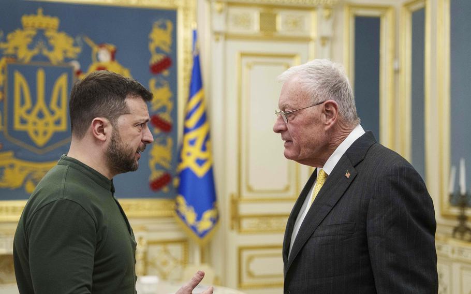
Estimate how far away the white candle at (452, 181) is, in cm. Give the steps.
Endpoints: (453, 165), (451, 194)
True span ≈ 24.7 cm
Span in the image = √((453 − 451)² + (194 − 165)²) = 29 px
Focal length ≈ 490 px
Depth = focal length × true span ÷ span in the image = 490 × 24.7 ÷ 29 = 417.3 cm
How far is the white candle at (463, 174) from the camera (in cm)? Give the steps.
Endpoints: (462, 158), (463, 194)
True span ≈ 30.2 cm
Span in the image = √((463 − 462)² + (194 − 158)²) = 36 px
Depth = focal length × true span ÷ span in the image = 490 × 30.2 ÷ 36 = 411.1 cm
